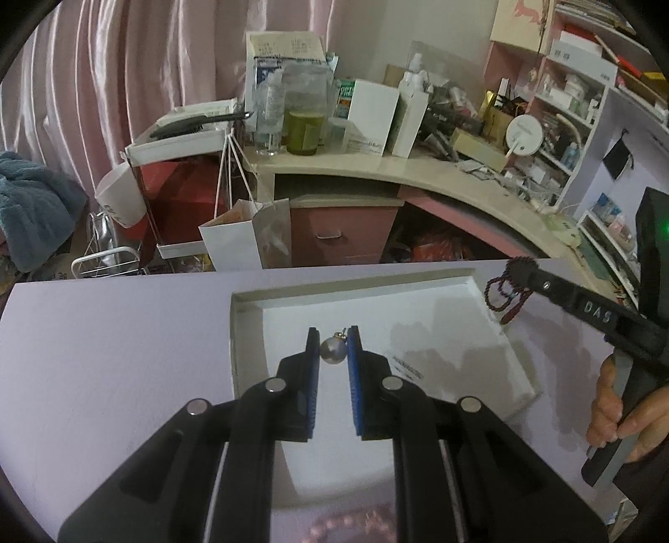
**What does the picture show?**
It shows a black gripper pinching a small pearl-like bead above a white tray in a cluttered room.

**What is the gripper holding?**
It is holding a small, round grey bead that looks like a pearl.

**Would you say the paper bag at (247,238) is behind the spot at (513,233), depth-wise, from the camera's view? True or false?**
false

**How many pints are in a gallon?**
There are 8 pints in a gallon.

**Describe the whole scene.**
A black two-jawed gripper holds a small grey pearl-like bead over a shallow white tray on a pale table. Behind it is a cluttered curved desk with bottles, boxes and a paper bag, next to crowded shelves and a shiny pink curtain. On the right, a hand holds another black device.

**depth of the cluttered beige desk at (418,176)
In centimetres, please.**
57.8

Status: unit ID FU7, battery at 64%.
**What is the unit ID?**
The unit ID is FU7.

